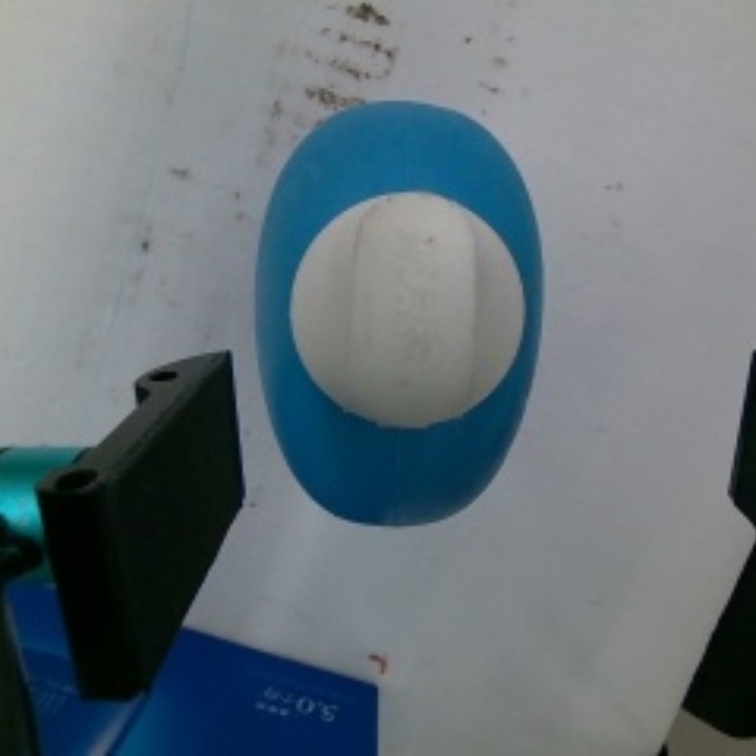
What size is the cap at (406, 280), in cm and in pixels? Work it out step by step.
True size ≈ 3.2 cm
Endpoints: (406, 193), (406, 426)
Size in pixels = 426 − 193 = 233 px
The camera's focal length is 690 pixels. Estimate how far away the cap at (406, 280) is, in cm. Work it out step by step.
Distance = focal length × true size ÷ size in pixels = 690 × 3.2 ÷ 233 = 9.5 cm
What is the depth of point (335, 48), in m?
0.266
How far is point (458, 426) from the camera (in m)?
0.111
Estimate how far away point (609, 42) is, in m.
0.273
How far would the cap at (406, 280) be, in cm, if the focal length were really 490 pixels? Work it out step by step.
Distance = focal length × true size ÷ size in pixels = 490 × 3.2 ÷ 233 = 6.7 cm
